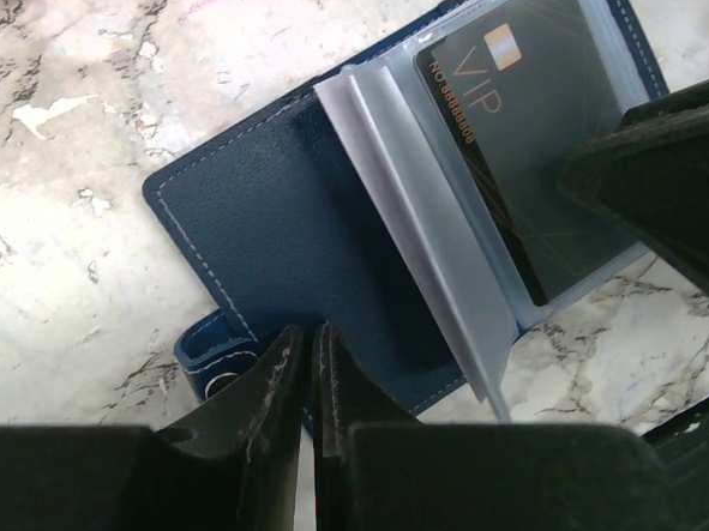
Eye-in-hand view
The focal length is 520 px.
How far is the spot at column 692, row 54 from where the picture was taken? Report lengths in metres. 0.186
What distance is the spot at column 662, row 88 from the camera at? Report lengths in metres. 0.180
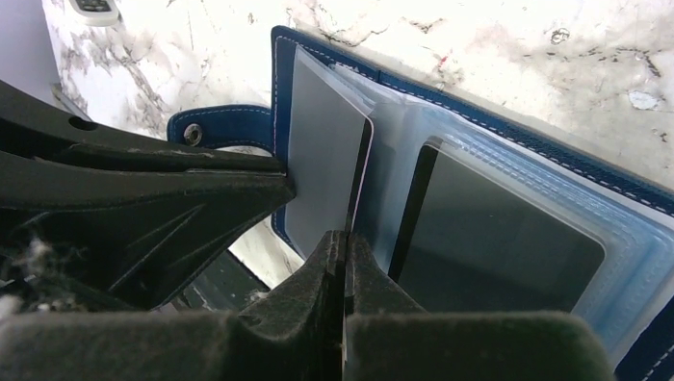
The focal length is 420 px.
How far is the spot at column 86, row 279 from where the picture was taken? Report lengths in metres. 0.155
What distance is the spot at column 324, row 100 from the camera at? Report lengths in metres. 0.155
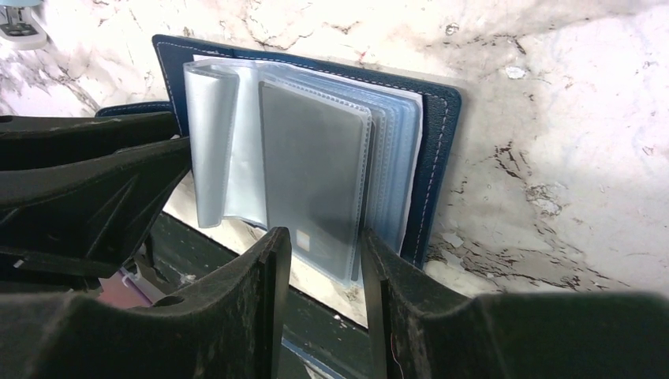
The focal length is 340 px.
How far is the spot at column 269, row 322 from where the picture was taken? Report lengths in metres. 0.104
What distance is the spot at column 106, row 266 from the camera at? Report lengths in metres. 0.179
